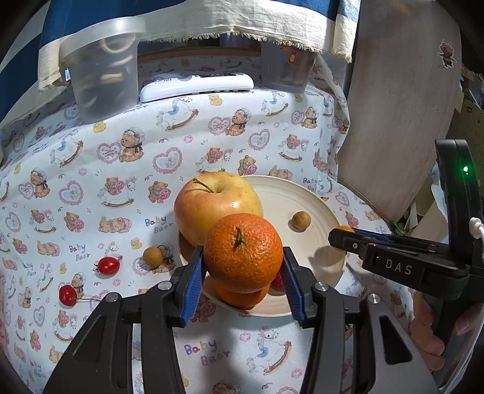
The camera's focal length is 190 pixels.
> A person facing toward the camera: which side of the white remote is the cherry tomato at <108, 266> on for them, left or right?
Right.
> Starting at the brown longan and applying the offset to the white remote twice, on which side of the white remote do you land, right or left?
Left.
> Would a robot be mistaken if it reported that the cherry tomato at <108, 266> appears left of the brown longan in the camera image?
No.
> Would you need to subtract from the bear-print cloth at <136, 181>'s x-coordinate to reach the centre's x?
No.
